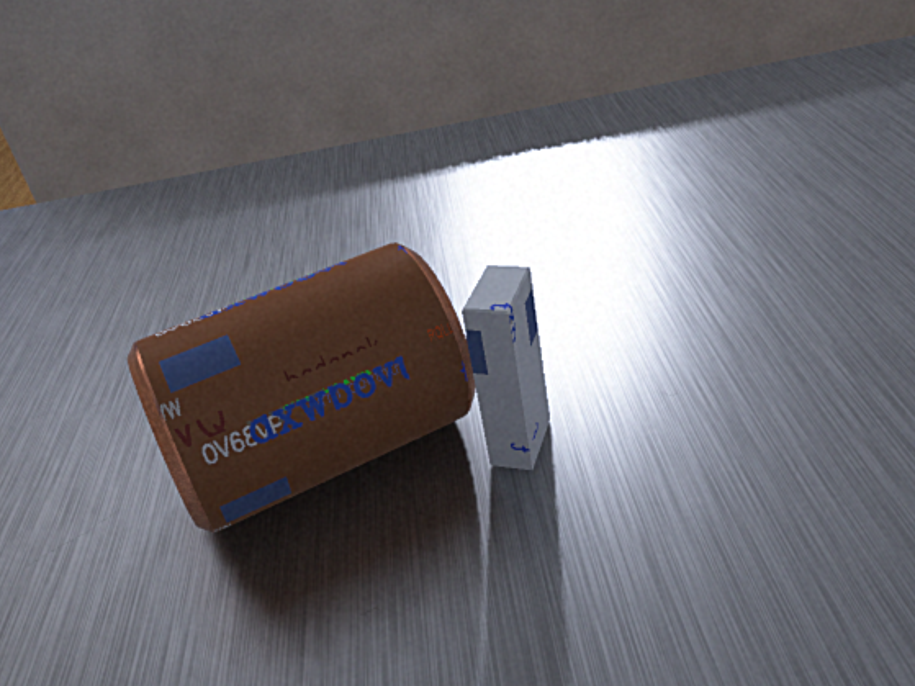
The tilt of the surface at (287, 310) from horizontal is 10 deg.
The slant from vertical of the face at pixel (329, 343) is 50 deg.
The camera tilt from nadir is 54 deg.
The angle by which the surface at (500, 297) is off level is 0 deg.
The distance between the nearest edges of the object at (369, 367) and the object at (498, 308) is 0.5 cm.
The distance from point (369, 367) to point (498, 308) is 5.0 cm.
